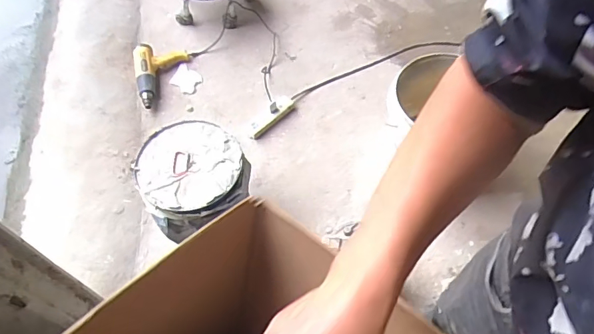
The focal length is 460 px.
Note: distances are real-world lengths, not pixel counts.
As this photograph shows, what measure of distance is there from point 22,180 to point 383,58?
1349 mm

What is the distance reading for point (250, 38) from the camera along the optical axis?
1.846 m

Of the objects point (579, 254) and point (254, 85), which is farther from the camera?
point (254, 85)

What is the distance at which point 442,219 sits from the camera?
348 millimetres

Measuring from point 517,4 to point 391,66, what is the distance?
1.482m

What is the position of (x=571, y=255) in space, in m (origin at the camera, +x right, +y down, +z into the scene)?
(0.211, 0.068, 0.351)

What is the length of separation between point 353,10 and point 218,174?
1.146m

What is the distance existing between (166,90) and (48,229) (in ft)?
2.110

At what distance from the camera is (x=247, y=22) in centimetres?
187.2

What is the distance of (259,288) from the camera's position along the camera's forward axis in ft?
3.231

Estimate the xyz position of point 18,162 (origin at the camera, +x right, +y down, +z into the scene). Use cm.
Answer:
(-95.2, -1.7, 156.0)

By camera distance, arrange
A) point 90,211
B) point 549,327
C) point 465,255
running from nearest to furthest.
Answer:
point 549,327
point 465,255
point 90,211

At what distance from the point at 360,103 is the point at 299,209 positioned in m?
0.491

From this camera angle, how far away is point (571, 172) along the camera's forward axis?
0.351m

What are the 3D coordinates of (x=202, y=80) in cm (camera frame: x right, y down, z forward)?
(-36.3, -33.4, 175.3)

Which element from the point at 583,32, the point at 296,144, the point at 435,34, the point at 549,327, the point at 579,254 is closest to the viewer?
the point at 583,32

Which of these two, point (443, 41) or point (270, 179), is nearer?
point (270, 179)

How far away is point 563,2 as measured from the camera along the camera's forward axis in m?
0.261

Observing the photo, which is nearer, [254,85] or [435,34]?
[254,85]

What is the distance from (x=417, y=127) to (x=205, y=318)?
728 millimetres

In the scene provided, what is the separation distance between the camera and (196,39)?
1.884 metres

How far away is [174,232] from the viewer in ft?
3.731

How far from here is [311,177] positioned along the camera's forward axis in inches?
58.61
